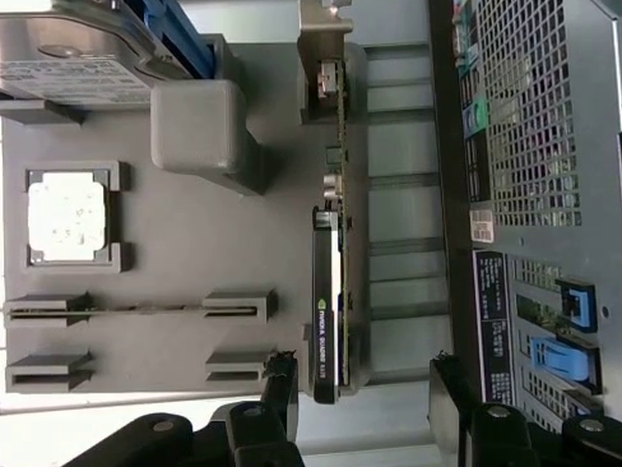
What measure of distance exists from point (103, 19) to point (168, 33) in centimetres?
3.1

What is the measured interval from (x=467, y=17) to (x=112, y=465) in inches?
10.20

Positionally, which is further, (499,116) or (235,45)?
(235,45)

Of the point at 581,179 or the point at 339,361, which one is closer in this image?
the point at 581,179

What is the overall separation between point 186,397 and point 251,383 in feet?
0.19

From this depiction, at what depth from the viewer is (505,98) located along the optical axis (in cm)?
22.1

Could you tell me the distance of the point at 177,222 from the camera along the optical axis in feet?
1.00

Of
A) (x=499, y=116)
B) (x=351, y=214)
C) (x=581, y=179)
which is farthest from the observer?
(x=351, y=214)

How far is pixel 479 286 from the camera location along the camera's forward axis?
287 mm

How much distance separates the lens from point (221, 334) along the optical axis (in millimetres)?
305

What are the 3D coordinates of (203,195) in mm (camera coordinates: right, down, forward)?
(-64, -23, 305)

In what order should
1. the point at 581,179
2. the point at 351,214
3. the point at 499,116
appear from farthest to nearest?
the point at 351,214
the point at 499,116
the point at 581,179

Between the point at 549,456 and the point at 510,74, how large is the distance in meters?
0.17

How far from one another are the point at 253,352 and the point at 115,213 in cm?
11.7

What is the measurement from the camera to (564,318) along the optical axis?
0.18 meters

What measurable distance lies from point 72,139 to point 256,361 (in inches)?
6.79

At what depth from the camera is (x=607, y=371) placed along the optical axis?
15.3cm

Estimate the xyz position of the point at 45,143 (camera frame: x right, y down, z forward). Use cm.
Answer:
(-15.9, -5.4, 30.7)

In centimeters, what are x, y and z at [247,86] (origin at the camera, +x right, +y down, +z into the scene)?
(-3.8, -8.9, 30.2)

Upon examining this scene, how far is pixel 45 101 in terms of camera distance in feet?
0.89

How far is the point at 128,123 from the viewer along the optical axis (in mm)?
305

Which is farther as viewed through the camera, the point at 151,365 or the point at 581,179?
the point at 151,365

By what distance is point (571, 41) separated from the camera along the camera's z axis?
0.515ft
